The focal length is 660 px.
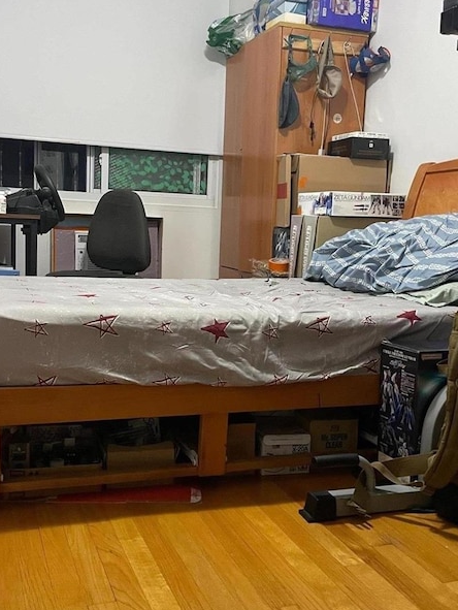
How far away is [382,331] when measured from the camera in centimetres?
210

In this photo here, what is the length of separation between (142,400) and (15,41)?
10.3 ft

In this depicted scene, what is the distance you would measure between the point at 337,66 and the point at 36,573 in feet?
10.8

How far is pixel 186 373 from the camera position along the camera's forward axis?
1886mm

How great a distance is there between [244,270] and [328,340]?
7.43 feet

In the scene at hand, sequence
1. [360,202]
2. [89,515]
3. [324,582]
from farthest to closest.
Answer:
[360,202] → [89,515] → [324,582]

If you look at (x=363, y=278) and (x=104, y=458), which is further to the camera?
(x=363, y=278)

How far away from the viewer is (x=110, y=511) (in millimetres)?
1807

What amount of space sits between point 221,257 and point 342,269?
78.1 inches

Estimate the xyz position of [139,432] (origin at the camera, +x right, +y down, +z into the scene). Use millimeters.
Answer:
(-281, 402, 2078)

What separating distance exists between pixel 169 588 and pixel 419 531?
712mm

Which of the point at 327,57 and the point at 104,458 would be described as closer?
the point at 104,458

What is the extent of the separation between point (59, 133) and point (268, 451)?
295 cm

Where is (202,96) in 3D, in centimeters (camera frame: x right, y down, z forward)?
(-18, -144, 460)

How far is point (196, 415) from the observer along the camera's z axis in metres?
2.10

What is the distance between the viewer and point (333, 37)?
3.86m

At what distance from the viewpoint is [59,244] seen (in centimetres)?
435

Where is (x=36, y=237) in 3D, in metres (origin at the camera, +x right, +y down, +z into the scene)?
(-1.12, -0.39, 3.83)

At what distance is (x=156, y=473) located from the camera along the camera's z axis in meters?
1.91

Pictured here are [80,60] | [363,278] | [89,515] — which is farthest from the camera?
[80,60]

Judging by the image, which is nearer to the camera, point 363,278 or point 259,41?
point 363,278

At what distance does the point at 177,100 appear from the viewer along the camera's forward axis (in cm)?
454

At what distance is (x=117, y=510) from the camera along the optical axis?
1813 millimetres
